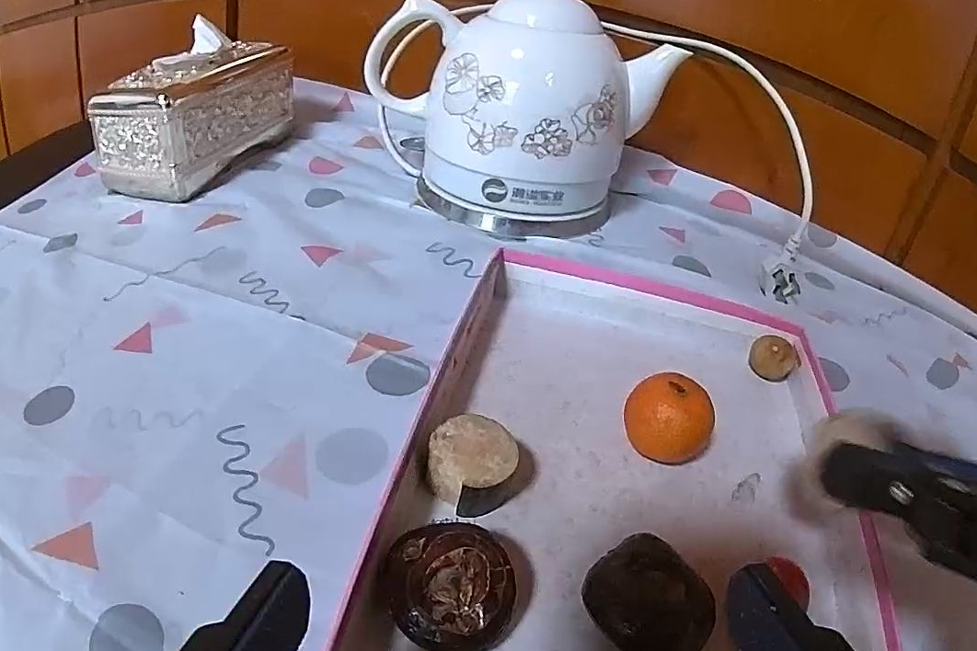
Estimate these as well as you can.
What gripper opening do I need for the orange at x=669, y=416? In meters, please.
approx. 0.040 m
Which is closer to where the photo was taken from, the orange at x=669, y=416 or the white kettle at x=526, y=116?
the orange
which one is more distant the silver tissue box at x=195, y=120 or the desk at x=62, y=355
the silver tissue box
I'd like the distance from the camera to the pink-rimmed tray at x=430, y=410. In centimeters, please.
approx. 21.7 cm
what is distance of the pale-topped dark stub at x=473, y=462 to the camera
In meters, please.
approx. 0.203 m
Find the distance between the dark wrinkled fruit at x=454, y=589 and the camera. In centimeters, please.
approx. 16.4 cm
